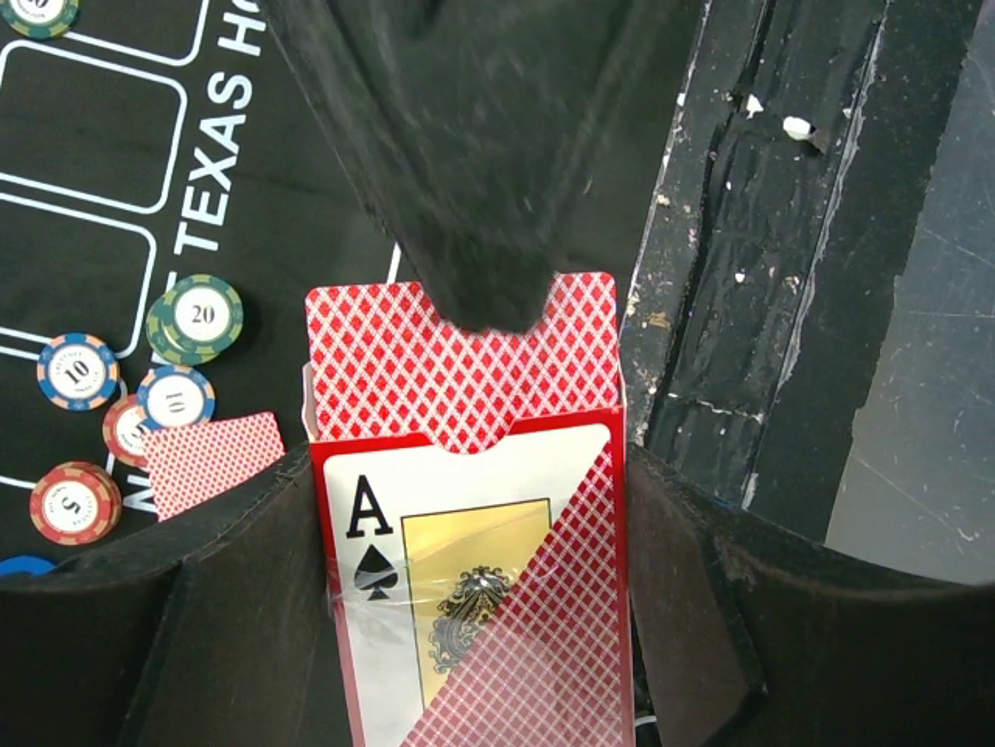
**Judging by depth from the camera, is the red cardboard card box @ (468, 452) closer or farther than the red-backed playing card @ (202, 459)?**
Closer.

**Given the red cardboard card box @ (468, 452), is the red-backed playing card left or right of it in the image?**
Left.

**If the robot picked up the red cardboard card box @ (468, 452), would it need to carry it left or right to reach the green chip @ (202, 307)?**
Left.

**To get to the green chip, does the red-backed playing card need to travel up or down in the frame?**
Up.

**To get the red cardboard card box @ (468, 452) over to the green chip, would it have to move closer to the camera or farther from the camera?**
Farther.

**Hey, in this wrist-cam shot, is the green chip down or up from the red cardboard card box @ (468, 452)?**
Up.

